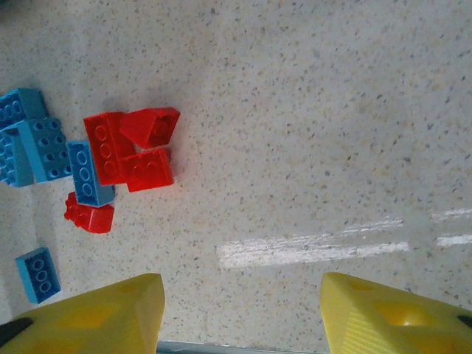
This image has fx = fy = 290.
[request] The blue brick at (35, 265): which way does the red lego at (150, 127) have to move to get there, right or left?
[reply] left
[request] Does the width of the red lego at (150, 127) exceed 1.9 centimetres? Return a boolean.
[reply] true
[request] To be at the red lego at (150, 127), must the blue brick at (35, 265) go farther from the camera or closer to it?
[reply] closer
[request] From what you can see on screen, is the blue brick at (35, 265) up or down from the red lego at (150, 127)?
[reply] down
